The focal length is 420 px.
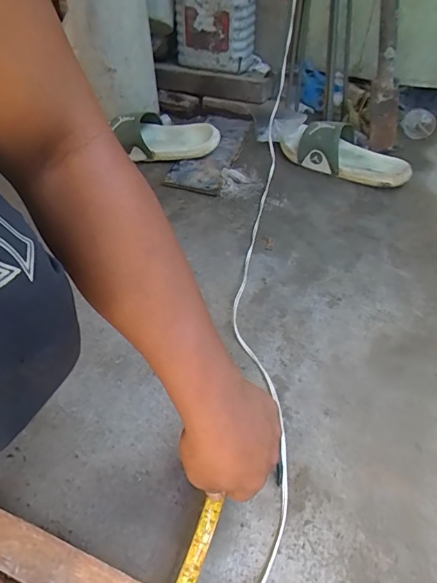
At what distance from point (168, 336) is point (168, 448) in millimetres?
248

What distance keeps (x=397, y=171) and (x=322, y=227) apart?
8.30 inches

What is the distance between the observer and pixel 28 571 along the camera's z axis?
377mm

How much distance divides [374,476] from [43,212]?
452 mm

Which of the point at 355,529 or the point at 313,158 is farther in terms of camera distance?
the point at 313,158

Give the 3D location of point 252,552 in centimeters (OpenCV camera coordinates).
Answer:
(3.5, 26.7, 43.3)

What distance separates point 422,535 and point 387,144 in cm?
77.8

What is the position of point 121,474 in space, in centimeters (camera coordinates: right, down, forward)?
(-11.1, 20.9, 48.3)

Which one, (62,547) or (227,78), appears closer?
(62,547)

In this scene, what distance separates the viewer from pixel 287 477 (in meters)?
0.480

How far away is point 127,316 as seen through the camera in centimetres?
31.3

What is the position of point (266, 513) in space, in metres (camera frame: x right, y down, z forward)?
(0.052, 0.240, 0.458)

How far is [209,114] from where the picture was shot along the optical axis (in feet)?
3.353

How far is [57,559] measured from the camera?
38.4 centimetres

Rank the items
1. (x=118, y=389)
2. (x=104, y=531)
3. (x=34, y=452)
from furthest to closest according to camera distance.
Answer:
(x=118, y=389)
(x=34, y=452)
(x=104, y=531)

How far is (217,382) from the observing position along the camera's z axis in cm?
32.5

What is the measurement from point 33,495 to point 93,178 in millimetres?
377

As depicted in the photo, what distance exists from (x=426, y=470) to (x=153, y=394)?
34.2 cm

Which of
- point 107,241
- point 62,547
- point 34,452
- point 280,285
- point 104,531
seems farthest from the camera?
point 280,285

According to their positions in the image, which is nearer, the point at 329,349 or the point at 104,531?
the point at 104,531

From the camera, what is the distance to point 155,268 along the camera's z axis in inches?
12.10

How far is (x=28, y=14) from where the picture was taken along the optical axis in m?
0.218

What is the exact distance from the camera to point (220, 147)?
0.948 m
